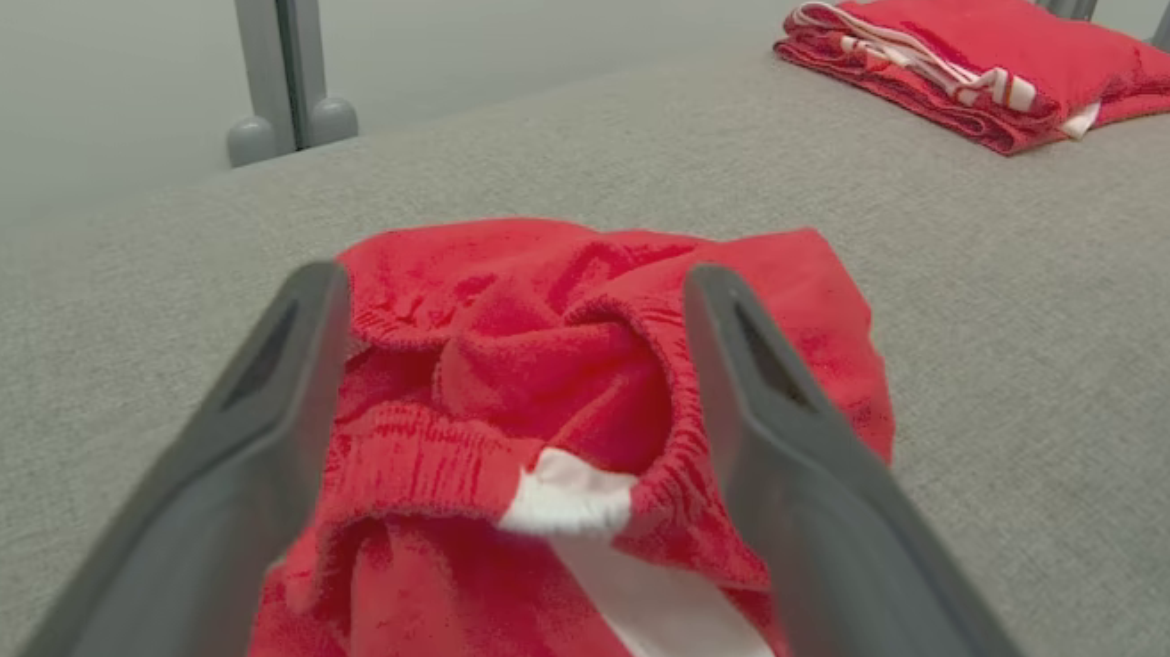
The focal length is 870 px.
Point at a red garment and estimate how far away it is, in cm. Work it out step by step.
Pixel: (1021, 75)
Opposite edges: (808, 3), (1129, 117)
Span in pixels = sqrt((1129 - 808)^2 + (117 - 3)^2) = 341 px
True span: about 18.6 cm
Depth = focal length * true span / span in pixels = 870 * 18.6 / 341 = 47.5 cm
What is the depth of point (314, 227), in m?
0.37
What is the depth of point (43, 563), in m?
0.23
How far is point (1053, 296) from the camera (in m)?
0.34
